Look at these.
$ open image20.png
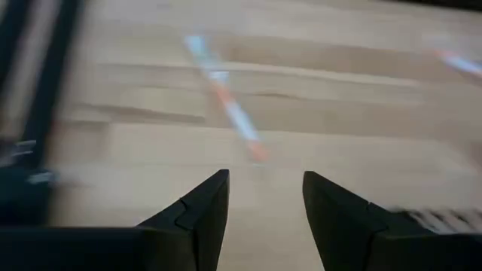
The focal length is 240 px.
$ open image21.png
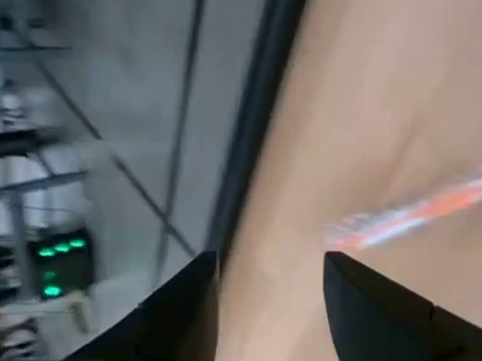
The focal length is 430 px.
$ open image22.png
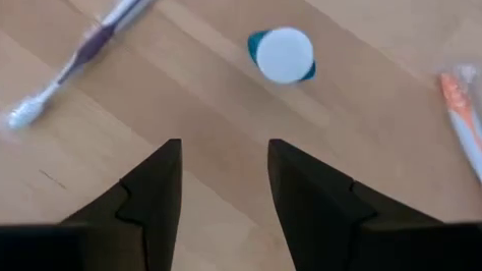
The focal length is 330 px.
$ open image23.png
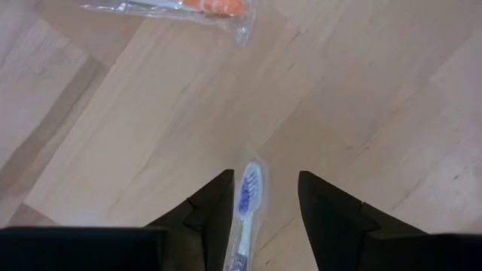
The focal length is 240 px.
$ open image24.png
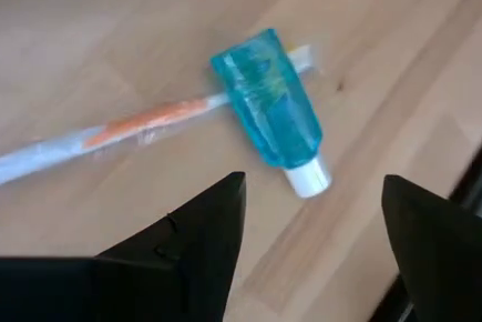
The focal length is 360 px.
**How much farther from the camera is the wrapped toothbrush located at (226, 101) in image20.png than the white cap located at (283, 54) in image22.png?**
18 cm

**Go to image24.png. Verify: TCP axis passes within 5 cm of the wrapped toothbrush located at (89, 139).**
no

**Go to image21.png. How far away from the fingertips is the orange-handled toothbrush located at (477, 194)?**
15 cm

